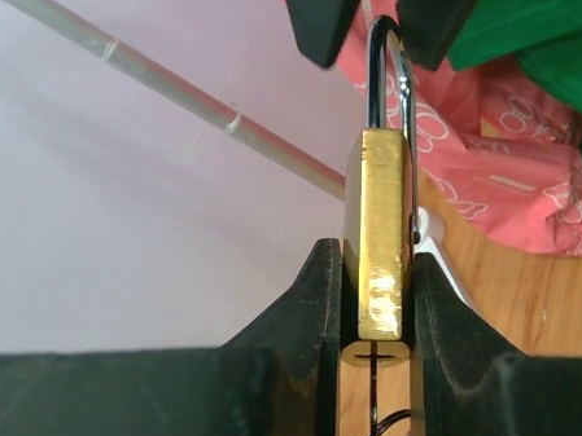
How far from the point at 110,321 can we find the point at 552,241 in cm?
45.9

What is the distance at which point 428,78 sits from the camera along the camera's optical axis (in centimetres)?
39.0

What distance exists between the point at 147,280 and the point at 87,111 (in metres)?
0.19

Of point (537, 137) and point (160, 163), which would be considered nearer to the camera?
point (537, 137)

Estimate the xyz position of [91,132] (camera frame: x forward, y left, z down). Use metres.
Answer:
(0.630, 0.206, -0.091)

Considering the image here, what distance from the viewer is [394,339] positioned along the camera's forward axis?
4.03 inches

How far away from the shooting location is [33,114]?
0.60 meters

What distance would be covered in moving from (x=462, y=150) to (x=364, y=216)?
27.3 centimetres

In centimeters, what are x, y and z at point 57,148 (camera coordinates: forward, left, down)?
(61.4, 23.3, -7.2)

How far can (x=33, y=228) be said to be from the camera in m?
0.60

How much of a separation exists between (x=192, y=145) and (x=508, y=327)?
0.41 meters

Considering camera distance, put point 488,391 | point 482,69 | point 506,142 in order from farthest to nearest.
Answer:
point 482,69 → point 506,142 → point 488,391

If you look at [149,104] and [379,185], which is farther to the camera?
[149,104]

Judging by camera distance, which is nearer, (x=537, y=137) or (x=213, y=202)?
(x=537, y=137)

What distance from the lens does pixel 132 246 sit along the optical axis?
0.65m

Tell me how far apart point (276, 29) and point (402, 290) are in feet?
2.25

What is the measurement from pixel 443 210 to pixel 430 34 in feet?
1.48

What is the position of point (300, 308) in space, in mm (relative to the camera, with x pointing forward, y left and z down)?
(102, -2, 16)

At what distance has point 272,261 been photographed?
734 millimetres

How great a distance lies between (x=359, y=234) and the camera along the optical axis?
111 mm

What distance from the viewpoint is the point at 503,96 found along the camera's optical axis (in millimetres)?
441

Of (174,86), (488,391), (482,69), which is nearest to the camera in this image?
(488,391)

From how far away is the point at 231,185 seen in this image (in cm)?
70.7
